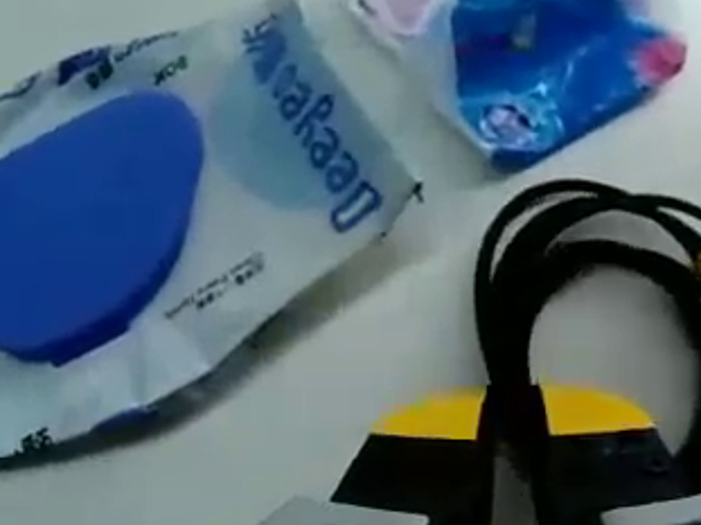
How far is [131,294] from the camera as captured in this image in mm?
125

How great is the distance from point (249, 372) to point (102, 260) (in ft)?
0.17

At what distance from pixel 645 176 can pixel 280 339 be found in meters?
0.15

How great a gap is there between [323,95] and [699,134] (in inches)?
6.66

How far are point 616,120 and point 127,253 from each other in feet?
0.61

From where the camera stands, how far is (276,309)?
12.0cm

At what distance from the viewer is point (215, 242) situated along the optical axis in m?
0.14

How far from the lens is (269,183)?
0.14 metres

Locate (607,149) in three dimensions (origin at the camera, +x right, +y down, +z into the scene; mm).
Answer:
(98, -43, 162)

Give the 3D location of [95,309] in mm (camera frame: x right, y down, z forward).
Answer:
(-74, 16, 122)

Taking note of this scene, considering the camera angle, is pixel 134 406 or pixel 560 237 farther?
pixel 560 237

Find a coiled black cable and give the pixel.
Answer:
[614,305]

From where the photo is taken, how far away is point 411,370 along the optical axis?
0.437 ft

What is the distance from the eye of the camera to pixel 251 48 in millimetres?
153

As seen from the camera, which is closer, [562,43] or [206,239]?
[206,239]

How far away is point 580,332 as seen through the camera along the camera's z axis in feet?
0.45

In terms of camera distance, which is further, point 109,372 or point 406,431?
point 109,372

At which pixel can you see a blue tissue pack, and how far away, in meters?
(530, 46), 0.161 meters

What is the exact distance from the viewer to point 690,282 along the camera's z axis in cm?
13.5
